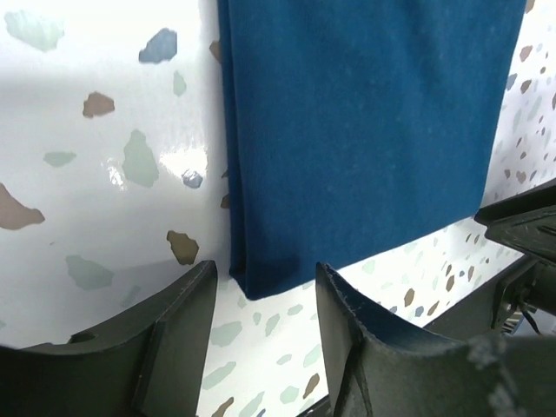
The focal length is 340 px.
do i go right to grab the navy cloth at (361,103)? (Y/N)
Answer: Y
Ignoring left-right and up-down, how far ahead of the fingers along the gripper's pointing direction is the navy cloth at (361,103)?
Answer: 2.8 in
